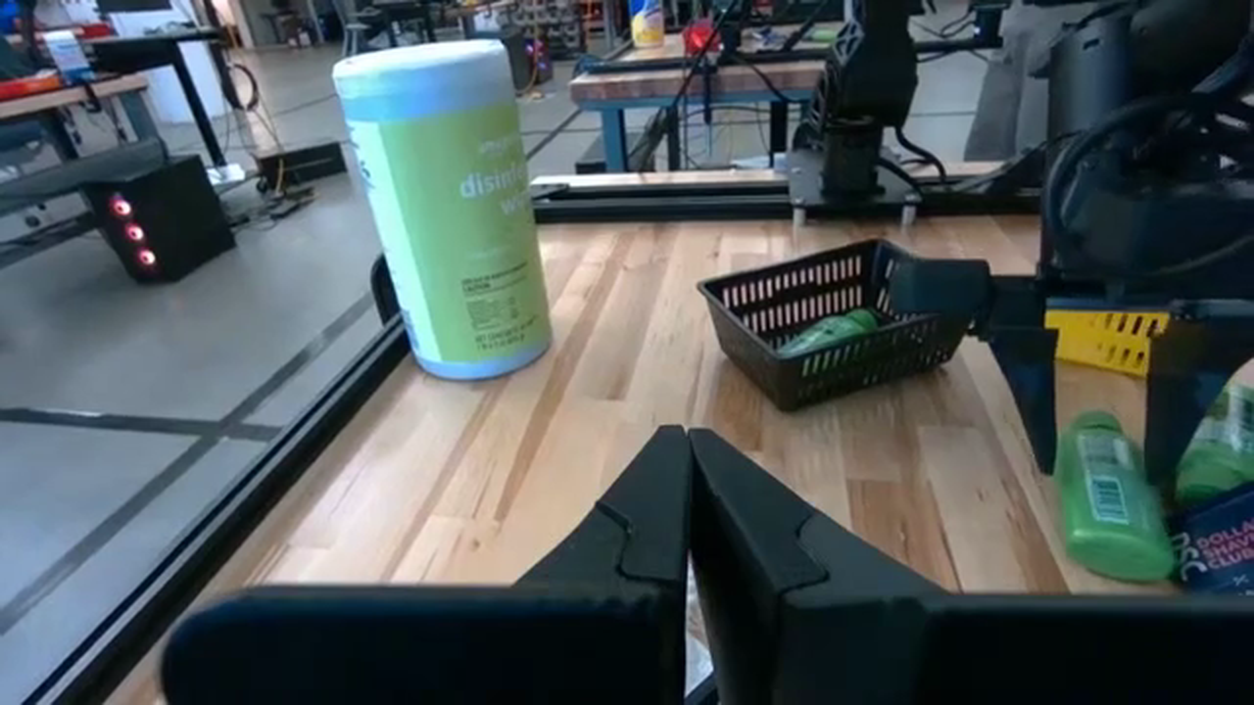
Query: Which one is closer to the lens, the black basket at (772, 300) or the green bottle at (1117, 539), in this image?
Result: The green bottle
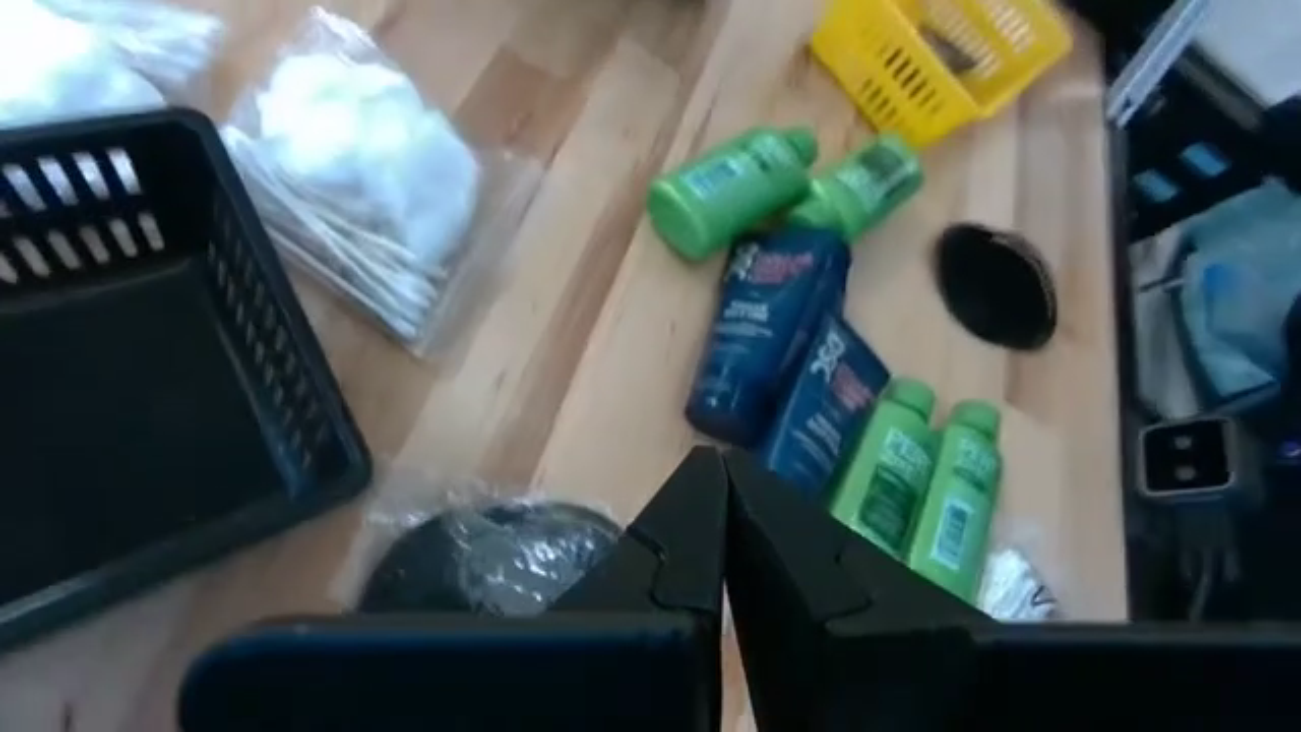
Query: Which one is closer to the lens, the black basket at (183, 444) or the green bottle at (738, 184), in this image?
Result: The black basket
